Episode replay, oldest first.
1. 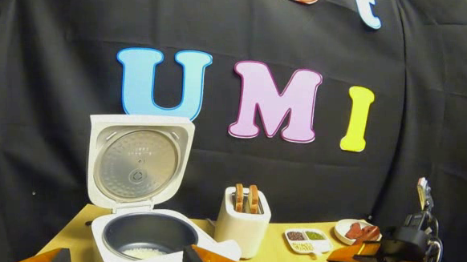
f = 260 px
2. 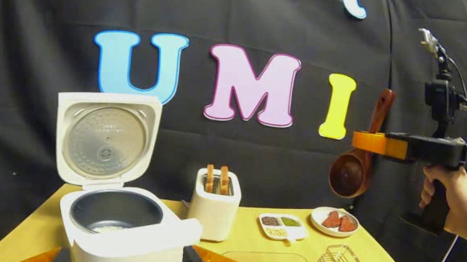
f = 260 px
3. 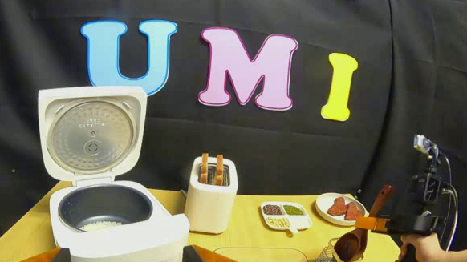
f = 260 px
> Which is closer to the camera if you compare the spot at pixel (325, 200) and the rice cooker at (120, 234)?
the rice cooker at (120, 234)
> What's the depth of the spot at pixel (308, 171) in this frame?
106.2 cm
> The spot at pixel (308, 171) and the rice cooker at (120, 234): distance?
86.7 cm
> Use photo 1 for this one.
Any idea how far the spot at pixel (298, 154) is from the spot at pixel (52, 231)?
108.1 cm
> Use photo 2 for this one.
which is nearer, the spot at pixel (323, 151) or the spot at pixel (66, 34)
the spot at pixel (66, 34)
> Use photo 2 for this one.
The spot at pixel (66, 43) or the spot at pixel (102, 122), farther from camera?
the spot at pixel (66, 43)
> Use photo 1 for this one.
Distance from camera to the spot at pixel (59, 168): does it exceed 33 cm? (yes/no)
yes
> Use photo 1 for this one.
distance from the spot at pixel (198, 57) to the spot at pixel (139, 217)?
63.0 cm
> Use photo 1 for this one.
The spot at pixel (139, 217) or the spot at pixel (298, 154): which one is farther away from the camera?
the spot at pixel (298, 154)
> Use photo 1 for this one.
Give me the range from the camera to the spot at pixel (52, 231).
80.1 cm
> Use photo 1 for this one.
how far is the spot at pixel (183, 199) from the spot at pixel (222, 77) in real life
51.9 cm
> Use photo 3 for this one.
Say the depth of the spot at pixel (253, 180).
99.4 cm
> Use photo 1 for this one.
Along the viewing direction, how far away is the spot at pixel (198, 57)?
87.2 cm
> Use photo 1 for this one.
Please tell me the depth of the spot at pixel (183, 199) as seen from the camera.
90.9 cm
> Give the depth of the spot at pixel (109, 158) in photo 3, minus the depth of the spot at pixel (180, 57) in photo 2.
-30.8 cm
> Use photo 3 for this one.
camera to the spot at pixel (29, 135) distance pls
73.7 cm
